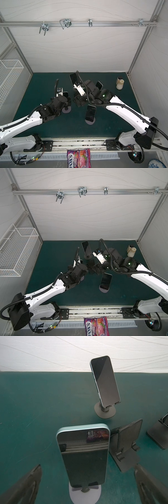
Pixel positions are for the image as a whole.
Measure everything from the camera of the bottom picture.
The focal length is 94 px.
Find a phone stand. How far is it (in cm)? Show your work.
Position in the image: (91, 495)
Edges: (69, 492), (100, 496)
Apparent span = √((100 - 69)² + (496 - 492)²) = 31 px
True span ≈ 7.7 cm
Depth = focal length × true span / apparent span = 94 × 7.7 / 31 = 23.3 cm
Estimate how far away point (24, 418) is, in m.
0.353
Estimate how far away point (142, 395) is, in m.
0.427
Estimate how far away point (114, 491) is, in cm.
23.9
